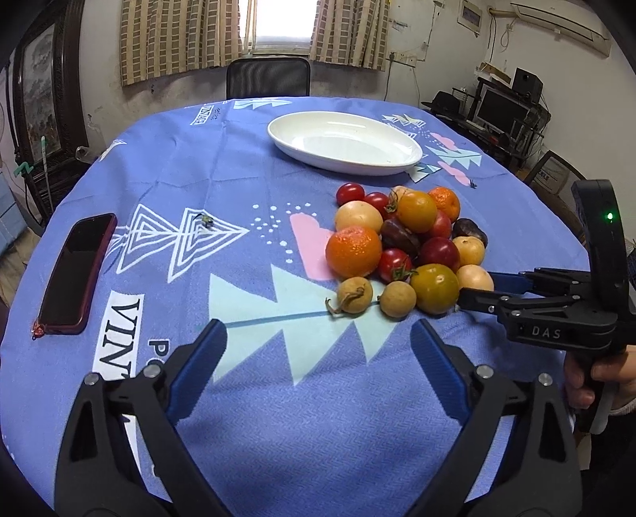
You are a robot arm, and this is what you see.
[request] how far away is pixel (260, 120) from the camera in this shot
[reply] I'd say 18.5 in.
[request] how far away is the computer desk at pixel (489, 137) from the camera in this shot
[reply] I'd say 41.2 in.
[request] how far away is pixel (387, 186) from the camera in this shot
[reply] I'd say 12.3 in.
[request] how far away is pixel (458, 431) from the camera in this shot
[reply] I'd say 4.3 in.
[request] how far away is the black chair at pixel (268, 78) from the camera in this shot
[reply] I'd say 38.3 in.
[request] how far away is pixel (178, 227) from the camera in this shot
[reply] I'd say 8.6 in.
